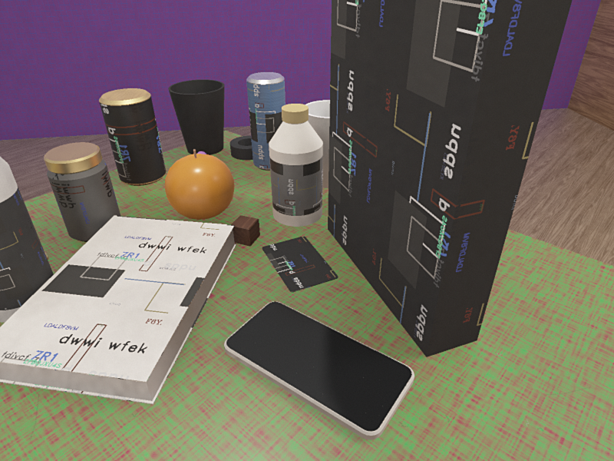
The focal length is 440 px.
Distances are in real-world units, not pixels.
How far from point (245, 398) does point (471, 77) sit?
0.270 metres

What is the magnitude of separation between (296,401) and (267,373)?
3.1 cm

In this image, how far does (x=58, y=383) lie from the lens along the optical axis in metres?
0.342

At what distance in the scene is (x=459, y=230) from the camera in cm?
30.3

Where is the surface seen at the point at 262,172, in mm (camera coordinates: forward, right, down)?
(669, -66, -87)

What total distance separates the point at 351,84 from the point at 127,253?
277 mm

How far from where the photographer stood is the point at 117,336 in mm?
356

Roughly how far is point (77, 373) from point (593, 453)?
0.365 m

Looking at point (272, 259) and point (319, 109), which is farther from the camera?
point (319, 109)

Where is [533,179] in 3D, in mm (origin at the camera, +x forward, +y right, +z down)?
(2300, 1174, -264)

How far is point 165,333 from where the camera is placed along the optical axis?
14.14 inches

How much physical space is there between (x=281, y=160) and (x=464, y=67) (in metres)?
0.271

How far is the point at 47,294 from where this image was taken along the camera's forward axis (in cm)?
40.0

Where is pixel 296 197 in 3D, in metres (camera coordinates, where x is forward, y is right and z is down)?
(0.518, -0.012, -0.039)

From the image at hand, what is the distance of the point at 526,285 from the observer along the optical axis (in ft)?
1.456

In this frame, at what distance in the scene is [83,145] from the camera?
1.624 ft

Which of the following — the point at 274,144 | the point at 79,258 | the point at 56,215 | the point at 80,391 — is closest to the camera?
the point at 80,391

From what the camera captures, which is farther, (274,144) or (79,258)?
(274,144)

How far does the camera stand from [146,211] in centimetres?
57.5

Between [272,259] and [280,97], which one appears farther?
[280,97]

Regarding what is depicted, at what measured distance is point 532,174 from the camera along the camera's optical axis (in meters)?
2.345

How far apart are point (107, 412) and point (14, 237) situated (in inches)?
6.75

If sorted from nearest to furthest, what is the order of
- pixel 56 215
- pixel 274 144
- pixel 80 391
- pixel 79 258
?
pixel 80 391 < pixel 79 258 < pixel 274 144 < pixel 56 215
